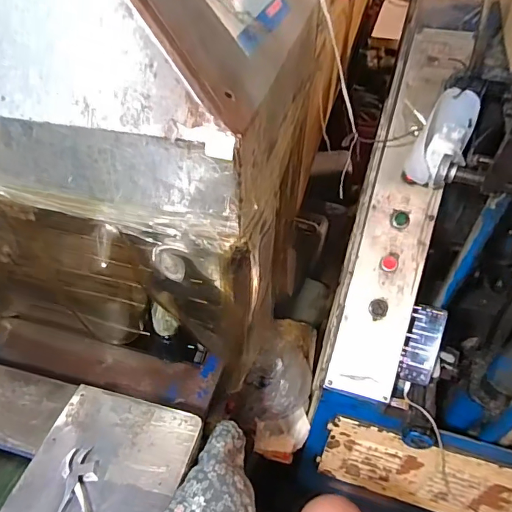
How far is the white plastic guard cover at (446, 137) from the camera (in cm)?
80.1
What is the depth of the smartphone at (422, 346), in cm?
91.6
